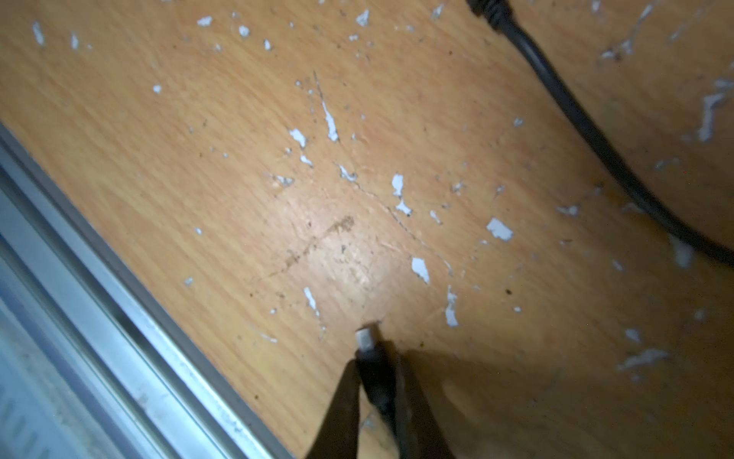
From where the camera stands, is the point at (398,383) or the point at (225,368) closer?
The point at (398,383), I think.
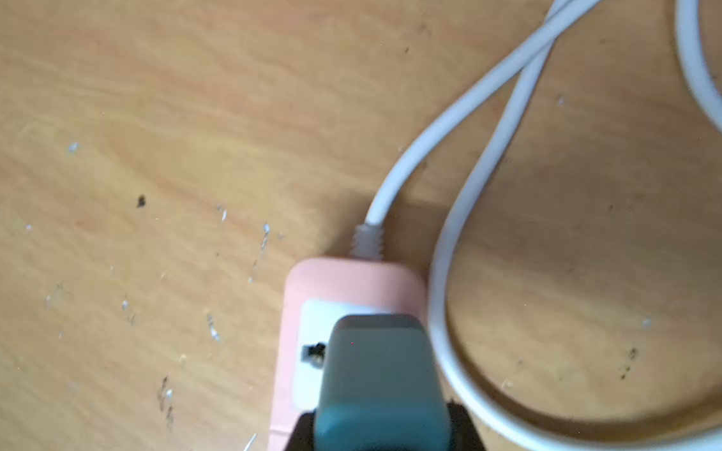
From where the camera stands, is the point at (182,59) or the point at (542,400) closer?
The point at (542,400), I think.
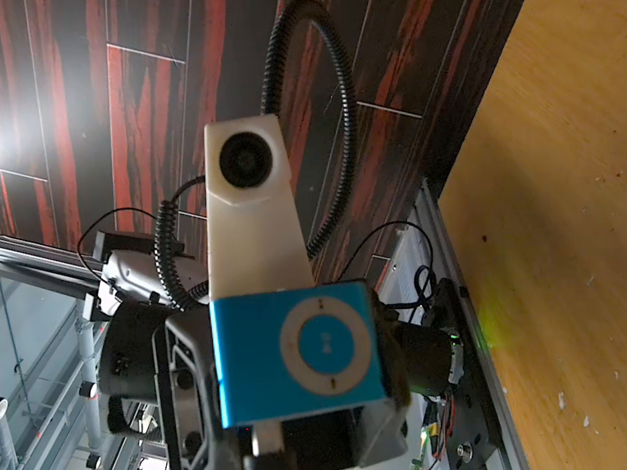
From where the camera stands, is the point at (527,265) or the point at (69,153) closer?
The point at (527,265), I think.
